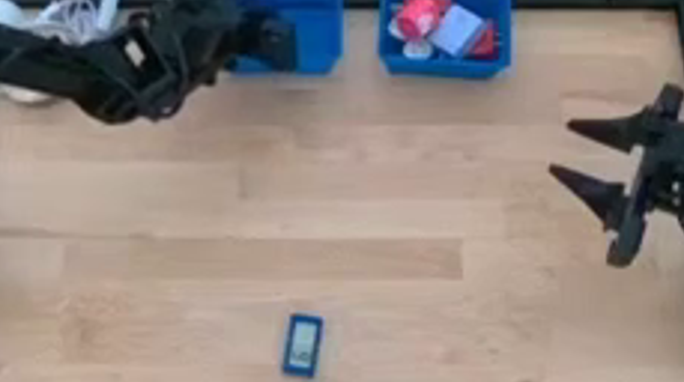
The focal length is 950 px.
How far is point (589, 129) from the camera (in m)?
0.932
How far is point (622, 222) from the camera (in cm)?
85.9
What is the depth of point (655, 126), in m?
0.911
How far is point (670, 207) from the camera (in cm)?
88.9
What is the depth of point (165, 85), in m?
0.916
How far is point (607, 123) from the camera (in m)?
0.925
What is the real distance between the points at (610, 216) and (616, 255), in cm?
3.7
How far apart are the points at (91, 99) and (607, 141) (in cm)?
50.4
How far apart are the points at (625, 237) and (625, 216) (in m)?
0.020
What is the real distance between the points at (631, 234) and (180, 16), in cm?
45.8
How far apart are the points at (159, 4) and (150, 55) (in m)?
0.160
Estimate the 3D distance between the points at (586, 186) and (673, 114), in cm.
11.0
